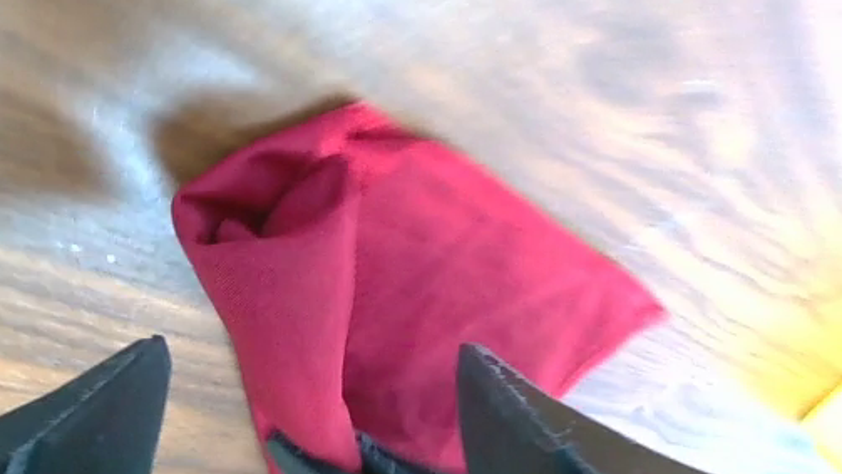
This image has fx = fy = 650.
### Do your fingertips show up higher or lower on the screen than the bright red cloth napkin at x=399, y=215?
lower

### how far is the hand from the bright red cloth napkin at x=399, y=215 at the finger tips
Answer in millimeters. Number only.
76

